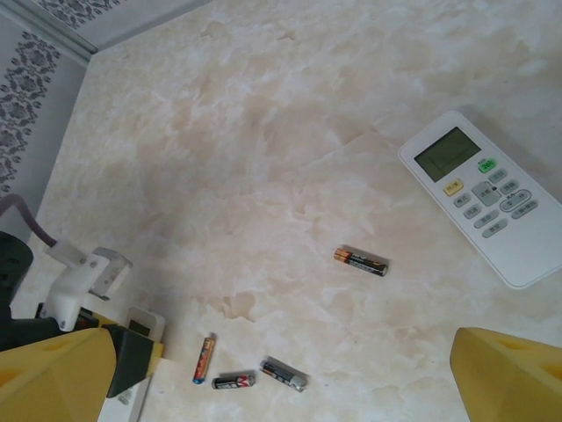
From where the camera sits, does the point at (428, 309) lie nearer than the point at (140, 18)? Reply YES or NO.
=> YES
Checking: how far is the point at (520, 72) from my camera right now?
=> 25.7 cm
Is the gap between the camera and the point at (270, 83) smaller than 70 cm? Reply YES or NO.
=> YES
